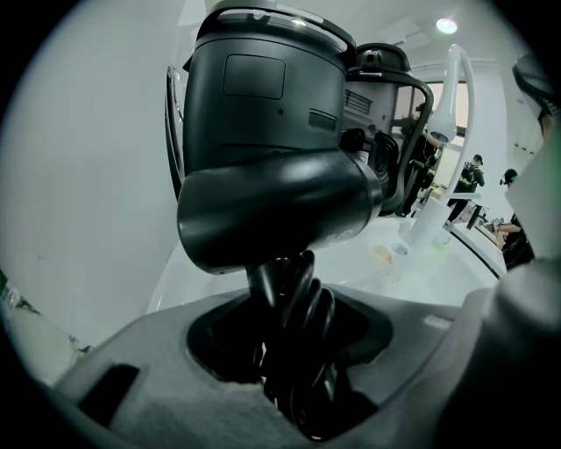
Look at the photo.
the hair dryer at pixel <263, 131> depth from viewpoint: 32 cm
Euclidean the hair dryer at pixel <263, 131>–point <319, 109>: 19 cm
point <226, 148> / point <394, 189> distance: 73 cm
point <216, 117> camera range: 27 cm
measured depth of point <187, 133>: 28 cm
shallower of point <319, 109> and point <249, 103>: point <249, 103>
